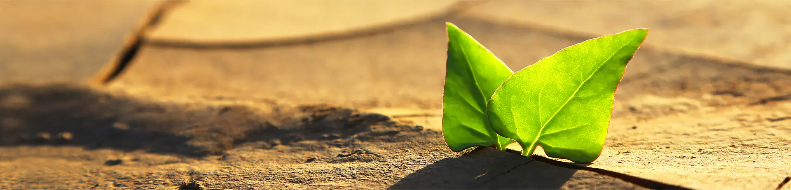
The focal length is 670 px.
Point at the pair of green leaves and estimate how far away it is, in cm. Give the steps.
Location: (534, 95)
Edge pixels: (444, 105), (616, 86)
Size in the image = sqrt((616 - 444)^2 + (105 - 86)^2) = 173 px
True size: about 4.4 cm
Distance = focal length * true size / size in the image = 670 * 4.4 / 173 = 17.0 cm
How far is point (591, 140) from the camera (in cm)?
17.0
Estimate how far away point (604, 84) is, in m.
0.16
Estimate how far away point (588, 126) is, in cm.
16.9
